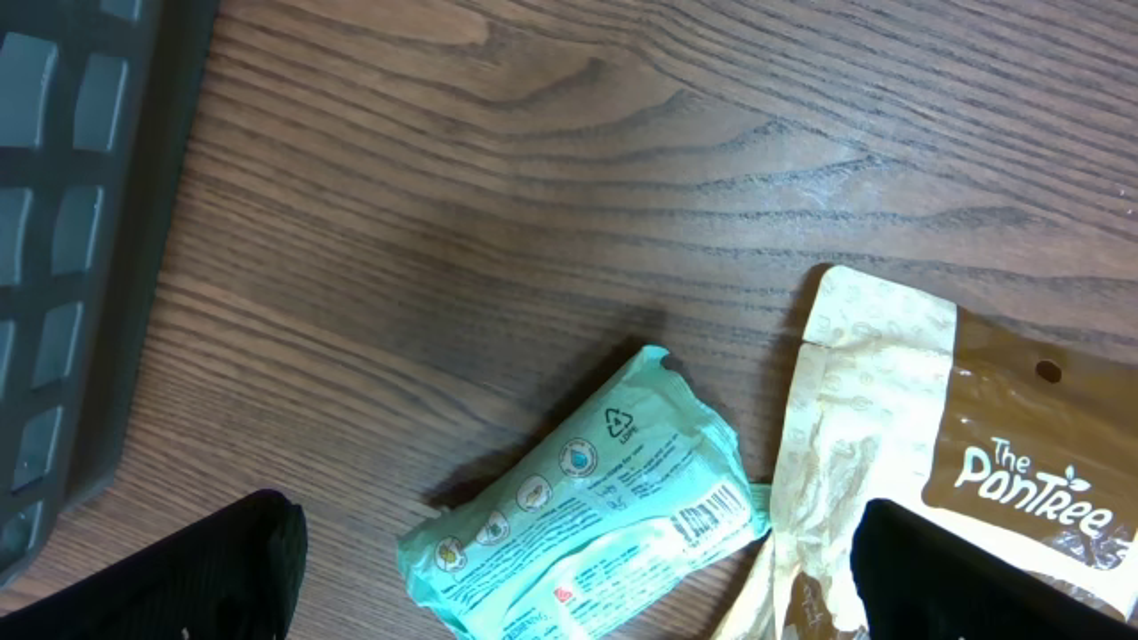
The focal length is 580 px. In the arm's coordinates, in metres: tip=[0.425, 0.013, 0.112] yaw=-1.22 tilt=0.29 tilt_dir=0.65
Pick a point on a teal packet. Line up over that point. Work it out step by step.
Teal packet: pixel (623, 507)
Where the gripper would land: (597, 357)
Offset right in the image ≈ 0.011 m
Offset up in the image ≈ -0.046 m
Image right, in the arm's axes = (cos(yaw), sin(yaw)) = (cos(-1.22), sin(-1.22)) = (0.344, -0.939)
Image up, in the arm's axes = (-sin(yaw), cos(yaw)) = (0.939, 0.344)
Move = offset right × image right + offset up × image up = 0.011 × (0.344, -0.939) + (-0.046) × (0.939, 0.344) = (-0.039, -0.026) m
Goal = tip + move = (0.425, 0.013) + (-0.039, -0.026) = (0.386, -0.013) m
Length of the move = √((-0.039)² + (-0.026)²) = 0.047 m
Lined up already (within 0.02 m)? 0.047 ≥ 0.02, so no
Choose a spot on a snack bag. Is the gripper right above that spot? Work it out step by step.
Snack bag: pixel (962, 420)
Where the gripper would land: (597, 357)
Offset right in the image ≈ 0.111 m
Offset up in the image ≈ -0.008 m
Image right, in the arm's axes = (cos(yaw), sin(yaw)) = (cos(-1.22), sin(-1.22)) = (0.344, -0.939)
Image up, in the arm's axes = (-sin(yaw), cos(yaw)) = (0.939, 0.344)
Move = offset right × image right + offset up × image up = 0.111 × (0.344, -0.939) + (-0.008) × (0.939, 0.344) = (0.031, -0.107) m
Goal = tip + move = (0.425, 0.013) + (0.031, -0.107) = (0.456, -0.094) m
Length of the move = √(0.031² + (-0.107)²) = 0.111 m
Lined up (within 0.02 m)? 0.111 ≥ 0.02, so no
